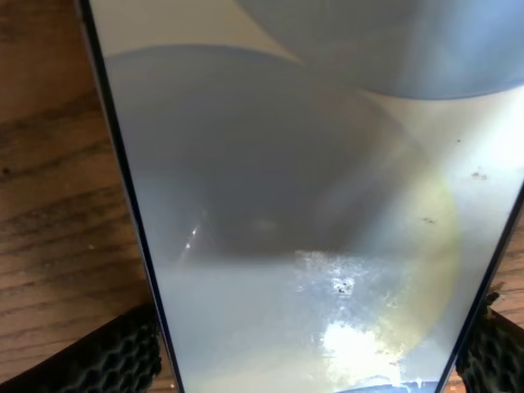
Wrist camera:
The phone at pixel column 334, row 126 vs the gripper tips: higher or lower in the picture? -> higher
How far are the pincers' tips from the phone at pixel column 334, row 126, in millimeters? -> 58 mm
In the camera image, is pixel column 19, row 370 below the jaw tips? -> yes
